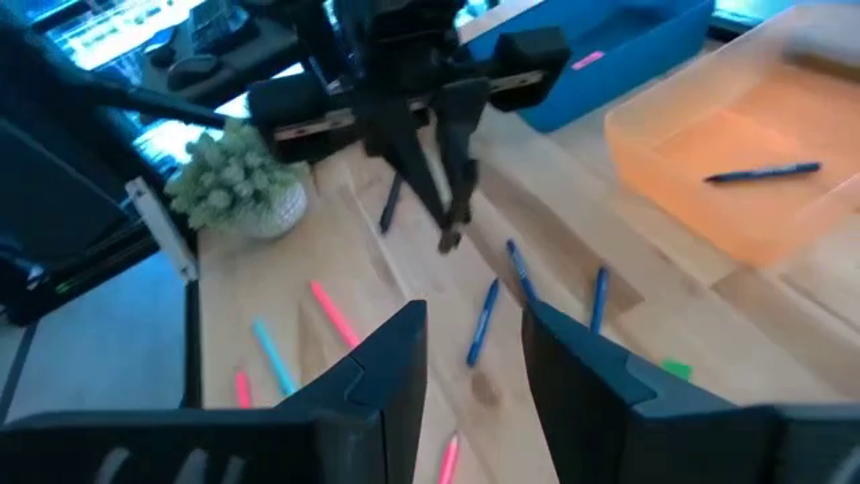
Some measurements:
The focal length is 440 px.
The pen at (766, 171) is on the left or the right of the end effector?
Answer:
Right.
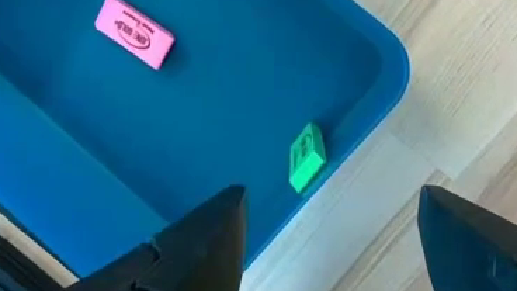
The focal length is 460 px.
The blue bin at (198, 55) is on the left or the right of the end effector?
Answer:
Left.
